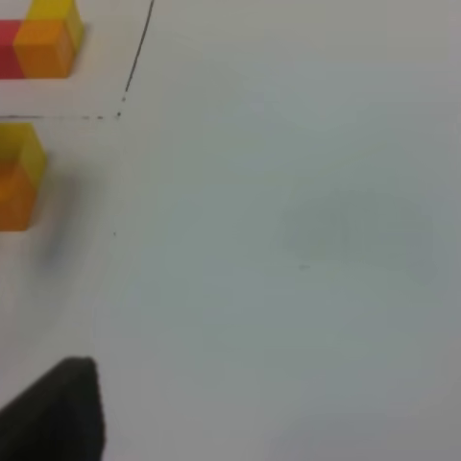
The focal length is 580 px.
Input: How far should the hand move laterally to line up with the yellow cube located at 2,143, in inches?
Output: 8.1 left
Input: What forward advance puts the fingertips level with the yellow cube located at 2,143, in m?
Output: 0.352
